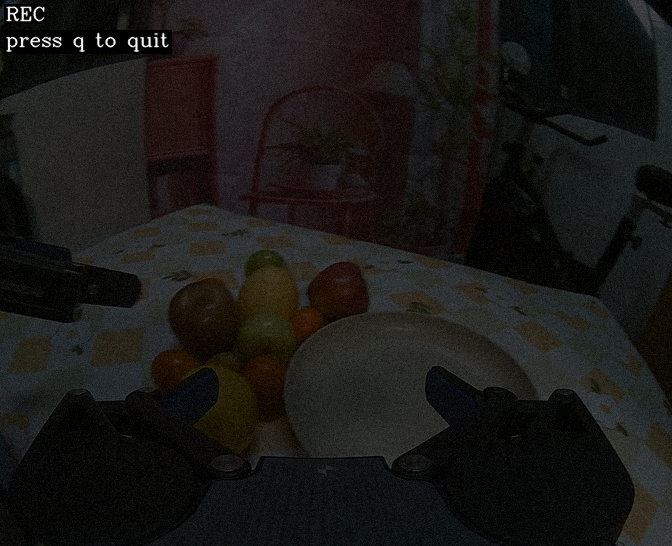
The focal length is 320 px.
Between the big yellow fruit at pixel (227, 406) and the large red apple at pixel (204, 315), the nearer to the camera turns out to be the big yellow fruit.
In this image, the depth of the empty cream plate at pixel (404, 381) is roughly 0.24 m.
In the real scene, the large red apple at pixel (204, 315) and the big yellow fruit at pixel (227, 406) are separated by 0.09 m, point to point.
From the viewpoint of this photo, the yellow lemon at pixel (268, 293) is 0.27 m away.
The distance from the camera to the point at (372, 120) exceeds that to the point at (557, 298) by 0.51 m.
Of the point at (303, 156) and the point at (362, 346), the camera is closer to the point at (362, 346).
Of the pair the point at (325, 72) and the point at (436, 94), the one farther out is the point at (436, 94).
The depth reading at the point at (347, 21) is 0.76 m.
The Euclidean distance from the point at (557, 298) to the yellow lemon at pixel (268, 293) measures 0.45 m.
